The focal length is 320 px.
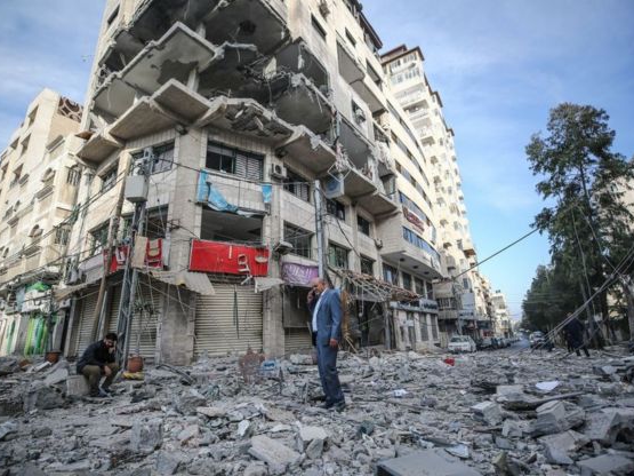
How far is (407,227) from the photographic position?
82.6ft

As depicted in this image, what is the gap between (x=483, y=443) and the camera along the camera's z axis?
3.15 meters

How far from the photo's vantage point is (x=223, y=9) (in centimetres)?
1465

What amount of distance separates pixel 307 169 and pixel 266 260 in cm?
698

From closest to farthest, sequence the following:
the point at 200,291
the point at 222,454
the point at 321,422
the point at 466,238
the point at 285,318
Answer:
the point at 222,454 < the point at 321,422 < the point at 200,291 < the point at 285,318 < the point at 466,238

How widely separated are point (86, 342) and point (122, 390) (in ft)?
32.0

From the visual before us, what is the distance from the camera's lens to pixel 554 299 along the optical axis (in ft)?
108

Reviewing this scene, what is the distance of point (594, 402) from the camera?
404 centimetres

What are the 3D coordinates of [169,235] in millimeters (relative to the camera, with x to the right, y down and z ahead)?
(-5626, -111, 12121)

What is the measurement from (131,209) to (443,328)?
34.7m

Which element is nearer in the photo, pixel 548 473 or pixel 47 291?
pixel 548 473

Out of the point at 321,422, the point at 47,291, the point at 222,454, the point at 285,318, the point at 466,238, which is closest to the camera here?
the point at 222,454

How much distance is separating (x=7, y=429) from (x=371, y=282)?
1579cm

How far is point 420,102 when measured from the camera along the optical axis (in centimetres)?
4920

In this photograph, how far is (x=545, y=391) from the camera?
16.3ft

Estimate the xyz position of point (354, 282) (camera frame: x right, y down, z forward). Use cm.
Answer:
(196, 231, 1698)

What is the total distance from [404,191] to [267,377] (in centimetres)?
2334

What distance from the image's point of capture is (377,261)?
23.1 m

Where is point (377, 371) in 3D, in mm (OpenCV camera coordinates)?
(1591, 3522, 8580)

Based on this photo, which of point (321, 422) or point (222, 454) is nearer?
point (222, 454)

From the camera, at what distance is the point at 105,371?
241 inches

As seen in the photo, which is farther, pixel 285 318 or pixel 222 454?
pixel 285 318

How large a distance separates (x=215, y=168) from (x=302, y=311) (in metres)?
7.56
